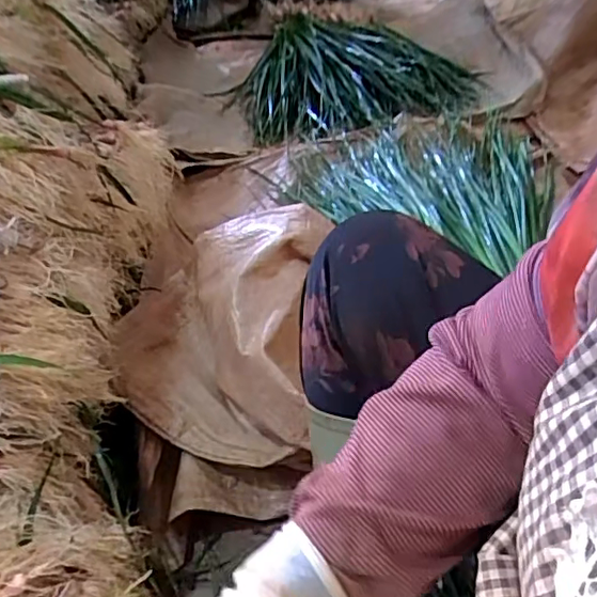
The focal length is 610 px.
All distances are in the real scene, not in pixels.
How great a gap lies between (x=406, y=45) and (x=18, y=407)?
37.11 inches

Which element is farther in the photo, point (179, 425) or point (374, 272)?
point (179, 425)

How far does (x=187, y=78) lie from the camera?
118.3cm

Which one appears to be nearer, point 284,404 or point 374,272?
point 374,272

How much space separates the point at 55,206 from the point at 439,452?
40.3cm

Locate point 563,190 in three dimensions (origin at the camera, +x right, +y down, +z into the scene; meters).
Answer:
(0.462, -0.188, 1.049)

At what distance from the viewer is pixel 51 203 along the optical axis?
548mm

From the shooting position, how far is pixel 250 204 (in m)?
1.02

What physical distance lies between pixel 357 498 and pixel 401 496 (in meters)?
0.02

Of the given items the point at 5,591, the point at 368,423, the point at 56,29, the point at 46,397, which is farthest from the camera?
the point at 56,29

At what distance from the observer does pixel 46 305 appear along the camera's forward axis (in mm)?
522

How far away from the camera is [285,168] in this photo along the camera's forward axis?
1026 millimetres

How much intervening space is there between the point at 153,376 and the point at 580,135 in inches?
34.71

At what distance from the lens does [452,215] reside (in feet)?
3.03

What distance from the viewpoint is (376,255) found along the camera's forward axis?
46.2cm

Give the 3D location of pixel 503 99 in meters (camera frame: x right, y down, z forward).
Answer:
(0.386, -0.374, 1.132)

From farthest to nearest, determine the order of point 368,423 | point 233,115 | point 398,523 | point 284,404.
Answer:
point 233,115
point 284,404
point 368,423
point 398,523

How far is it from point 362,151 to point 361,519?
836mm

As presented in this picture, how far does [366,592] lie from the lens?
0.31 meters

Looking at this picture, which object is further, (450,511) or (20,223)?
(20,223)

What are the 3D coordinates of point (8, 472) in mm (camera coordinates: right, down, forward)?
(-225, 135, 487)

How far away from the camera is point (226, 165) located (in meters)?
1.06

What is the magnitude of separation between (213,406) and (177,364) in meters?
0.07
